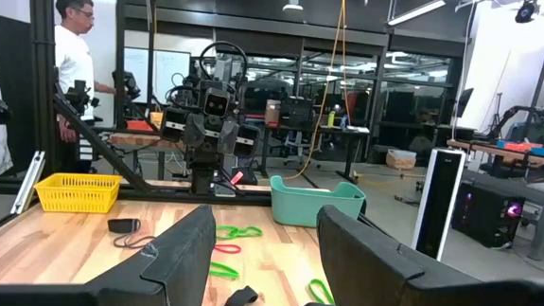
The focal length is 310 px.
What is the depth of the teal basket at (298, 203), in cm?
64.4
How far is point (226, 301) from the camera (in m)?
0.385
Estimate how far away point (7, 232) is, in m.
0.527
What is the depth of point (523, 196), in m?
2.522
